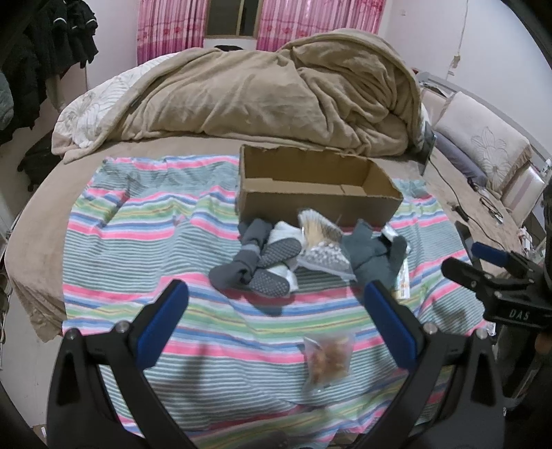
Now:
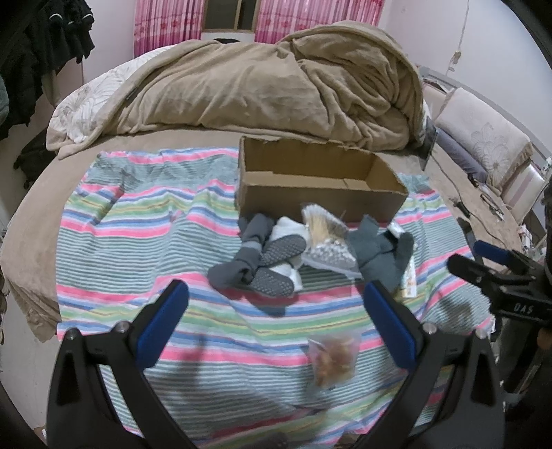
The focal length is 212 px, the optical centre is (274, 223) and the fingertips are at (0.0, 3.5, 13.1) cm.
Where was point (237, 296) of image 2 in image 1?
[236, 296]
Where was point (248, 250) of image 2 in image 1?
[246, 252]
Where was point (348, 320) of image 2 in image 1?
[343, 321]
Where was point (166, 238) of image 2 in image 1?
[170, 240]
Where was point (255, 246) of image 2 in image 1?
[253, 249]
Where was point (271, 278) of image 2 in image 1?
[268, 279]
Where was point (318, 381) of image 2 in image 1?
[313, 379]
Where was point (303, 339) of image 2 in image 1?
[299, 338]
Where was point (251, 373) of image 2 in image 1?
[248, 369]
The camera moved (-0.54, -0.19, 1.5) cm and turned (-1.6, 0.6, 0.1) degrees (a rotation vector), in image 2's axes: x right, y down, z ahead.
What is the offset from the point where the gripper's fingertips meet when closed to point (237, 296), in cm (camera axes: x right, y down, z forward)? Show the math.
Match in image 1: (236, 296)
Lens distortion: small
Corrected for the turn = (236, 296) rotated by (1.6, -0.6, -0.1) degrees = (234, 290)
Disparity in y = 290 − 296 = -6 px, too small to triangulate
Depth ≈ 22.8 cm
Right of the camera ≈ -4.2 cm
Down from the camera ≈ 8.3 cm
From the fingertips = (right, down, depth) − fingertips = (-4.2, 8.3, 22.8) − (0.0, 3.5, 13.1) = (-4.2, 4.8, 9.7) cm
Is that point where the fingertips would close? no
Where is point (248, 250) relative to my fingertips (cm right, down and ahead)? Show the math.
Match in image 1: (246, 252)
Lens distortion: small
Corrected for the turn = (246, 252) rotated by (1.6, -0.6, -0.1) degrees = (244, 246)
Disparity in x = 244 − 248 = -4 px, too small to triangulate
Depth ≈ 21.8 cm
Right of the camera = (x − centre x) × depth ÷ focal length = (248 − 274) × 21.8 ÷ 212 = -2.7 cm
Down from the camera = (y − centre y) × depth ÷ focal length = (250 − 223) × 21.8 ÷ 212 = 2.8 cm
From the fingertips = (right, down, depth) − fingertips = (-2.7, 2.8, 21.8) − (0.0, 3.5, 13.1) = (-2.7, -0.7, 8.7) cm
Is that point where the fingertips would close? no
